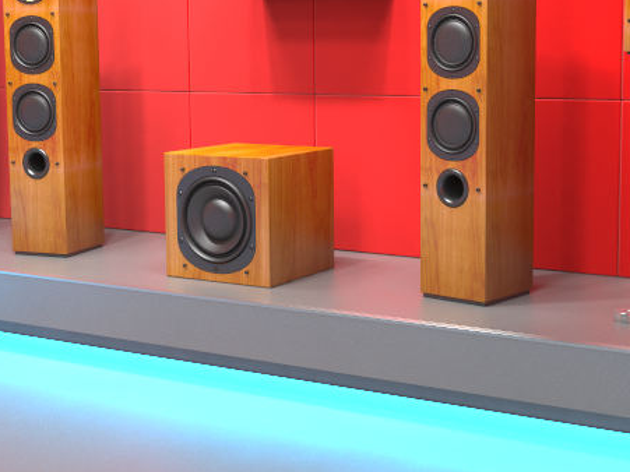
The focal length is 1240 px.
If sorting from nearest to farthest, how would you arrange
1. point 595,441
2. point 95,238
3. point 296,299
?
point 595,441
point 296,299
point 95,238

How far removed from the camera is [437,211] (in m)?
3.21

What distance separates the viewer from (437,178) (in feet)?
10.5

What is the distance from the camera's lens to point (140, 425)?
3.03 metres

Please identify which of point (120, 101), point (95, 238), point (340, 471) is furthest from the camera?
point (120, 101)

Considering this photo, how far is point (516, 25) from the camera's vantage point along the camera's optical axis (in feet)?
10.3

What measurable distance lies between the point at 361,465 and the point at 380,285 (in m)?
0.79

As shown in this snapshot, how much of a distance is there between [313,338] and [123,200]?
1517 millimetres

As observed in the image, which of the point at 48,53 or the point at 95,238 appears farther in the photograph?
the point at 95,238

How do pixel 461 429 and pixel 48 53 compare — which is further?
pixel 48 53

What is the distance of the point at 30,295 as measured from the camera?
3.64 metres

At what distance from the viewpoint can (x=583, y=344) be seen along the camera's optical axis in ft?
9.07

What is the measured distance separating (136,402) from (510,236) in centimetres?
106

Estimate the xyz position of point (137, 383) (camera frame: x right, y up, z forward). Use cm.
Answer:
(-48, -40, 340)

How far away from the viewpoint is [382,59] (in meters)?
3.81

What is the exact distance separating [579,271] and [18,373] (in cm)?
162

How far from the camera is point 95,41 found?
3982mm

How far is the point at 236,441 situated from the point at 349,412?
1.14ft

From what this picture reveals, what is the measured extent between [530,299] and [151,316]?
3.36ft

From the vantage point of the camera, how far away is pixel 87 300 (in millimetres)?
3526

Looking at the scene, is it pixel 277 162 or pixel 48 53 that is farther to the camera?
pixel 48 53

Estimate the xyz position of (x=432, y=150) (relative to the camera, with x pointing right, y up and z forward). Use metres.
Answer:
(0.30, 0.22, 3.19)

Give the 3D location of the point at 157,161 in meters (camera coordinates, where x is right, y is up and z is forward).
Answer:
(-0.55, 0.26, 4.33)
